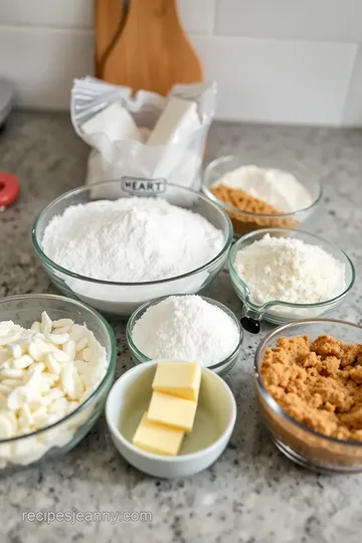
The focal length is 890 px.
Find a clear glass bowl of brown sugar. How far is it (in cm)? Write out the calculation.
Location: (256, 207)
Endpoints: (202, 186), (321, 200)
Span in pixels = √((321 - 202)² + (200 - 186)²) = 120 px
Physical span ≈ 13.4 cm
Depth = focal length · physical span / span in pixels = 890 · 13.4 / 120 = 99.4 cm
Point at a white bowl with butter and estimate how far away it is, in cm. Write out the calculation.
Location: (192, 443)
Endpoints: (106, 410), (230, 433)
Span in pixels = √((230 - 106)² + (433 - 410)²) = 126 px
Physical span ≈ 10.8 cm
Depth = focal length · physical span / span in pixels = 890 · 10.8 / 126 = 76.3 cm
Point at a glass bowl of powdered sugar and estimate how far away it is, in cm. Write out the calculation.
Location: (131, 242)
Endpoints: (34, 246), (231, 238)
Span in pixels = √((231 - 34)² + (246 - 238)²) = 197 px
Physical span ≈ 19.5 cm
Depth = focal length · physical span / span in pixels = 890 · 19.5 / 197 = 88.1 cm
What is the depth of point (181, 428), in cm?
73.3
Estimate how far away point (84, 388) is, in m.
0.760
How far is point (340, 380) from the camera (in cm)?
77.4
